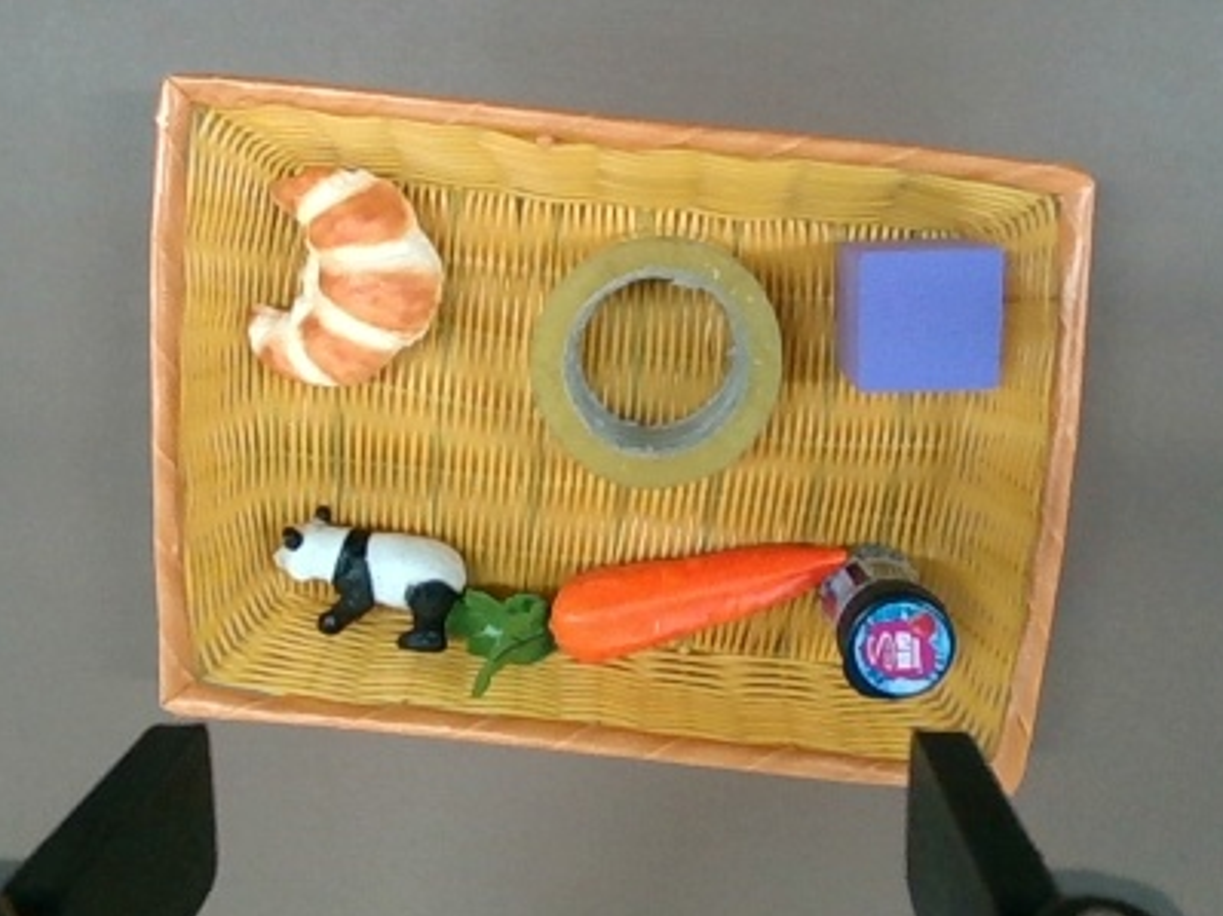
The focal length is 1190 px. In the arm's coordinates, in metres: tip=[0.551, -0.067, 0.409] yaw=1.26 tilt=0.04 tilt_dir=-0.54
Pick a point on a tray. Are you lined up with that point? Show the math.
Tray: pixel (568, 730)
Going straight down, the gripper lands at: (621, 377)
Error right in the image ≈ -0.026 m
Error up in the image ≈ -0.153 m
Image right, in the arm's axes = (cos(yaw), sin(yaw)) = (cos(1.26), sin(1.26)) = (0.306, 0.952)
Image up, in the arm's axes = (-sin(yaw), cos(yaw)) = (-0.952, 0.306)
Move = error right * image right + error up * image up = -0.026 * (0.306, 0.952) + (-0.153) * (-0.952, 0.306) = (0.138, -0.072) m
New position = tip + move = (0.551, -0.067) + (0.138, -0.072) = (0.689, -0.139) m
Distance to move = sqrt(0.138^2 + (-0.072)^2) = 0.156 m
Lined up (within 0.02 m)? 0.156 >= 0.02, so no
